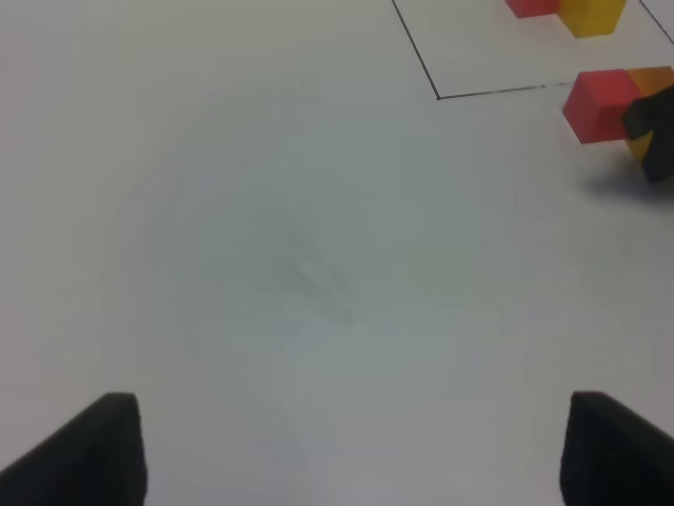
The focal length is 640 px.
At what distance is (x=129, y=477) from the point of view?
0.383 feet

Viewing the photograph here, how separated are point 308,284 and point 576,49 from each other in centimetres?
28.0

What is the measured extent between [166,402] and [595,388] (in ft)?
0.63

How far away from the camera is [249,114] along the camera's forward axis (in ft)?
1.31

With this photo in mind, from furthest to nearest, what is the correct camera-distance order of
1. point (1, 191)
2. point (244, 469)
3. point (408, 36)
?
1. point (408, 36)
2. point (1, 191)
3. point (244, 469)

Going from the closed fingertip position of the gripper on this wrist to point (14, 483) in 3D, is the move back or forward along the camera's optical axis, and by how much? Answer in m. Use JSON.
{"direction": "back", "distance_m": 0.033}

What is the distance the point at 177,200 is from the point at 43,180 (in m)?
0.07

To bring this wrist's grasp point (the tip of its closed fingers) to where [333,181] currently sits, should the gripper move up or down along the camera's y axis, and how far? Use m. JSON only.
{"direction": "up", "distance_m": 0.073}

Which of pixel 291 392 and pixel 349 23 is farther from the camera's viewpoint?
pixel 349 23

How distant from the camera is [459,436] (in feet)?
0.91

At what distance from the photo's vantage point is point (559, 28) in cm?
47.2

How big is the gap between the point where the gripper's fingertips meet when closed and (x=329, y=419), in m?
0.16

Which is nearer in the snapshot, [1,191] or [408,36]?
[1,191]

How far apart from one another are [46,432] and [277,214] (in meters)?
0.15

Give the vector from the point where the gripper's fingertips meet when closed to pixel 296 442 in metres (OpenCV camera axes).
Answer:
(-0.023, 0.048, 0.148)

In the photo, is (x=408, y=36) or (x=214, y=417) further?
(x=408, y=36)

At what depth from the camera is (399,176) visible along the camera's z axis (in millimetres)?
373

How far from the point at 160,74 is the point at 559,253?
0.886 feet

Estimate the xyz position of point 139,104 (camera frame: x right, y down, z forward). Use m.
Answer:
(-0.126, -0.094, 0.397)

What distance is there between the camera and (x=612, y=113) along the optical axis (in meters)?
0.39

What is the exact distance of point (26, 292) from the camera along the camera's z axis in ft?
1.02

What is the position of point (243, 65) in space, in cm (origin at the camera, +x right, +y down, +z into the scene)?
(-6.6, -12.7, 42.5)

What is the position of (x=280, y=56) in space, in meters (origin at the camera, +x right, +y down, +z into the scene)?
(-0.042, -0.135, 0.433)

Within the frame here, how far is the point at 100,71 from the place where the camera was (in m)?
0.41

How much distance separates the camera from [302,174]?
37.0cm

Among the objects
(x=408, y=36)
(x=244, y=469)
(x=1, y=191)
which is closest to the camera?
(x=244, y=469)

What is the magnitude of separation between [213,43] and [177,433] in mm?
274
